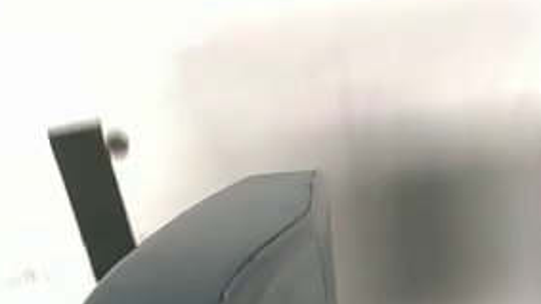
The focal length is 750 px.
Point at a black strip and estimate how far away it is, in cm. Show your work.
Position in the image: (81, 152)
Edges: (72, 206), (120, 190)
Size in pixels = sqrt((120 - 72)^2 + (206 - 190)^2) = 51 px
Actual size ≈ 1.9 cm
Depth = focal length * actual size / size in pixels = 750 * 1.9 / 51 = 27.9 cm
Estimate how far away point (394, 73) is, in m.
0.28
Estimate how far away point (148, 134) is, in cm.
28.1
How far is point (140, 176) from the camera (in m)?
0.29
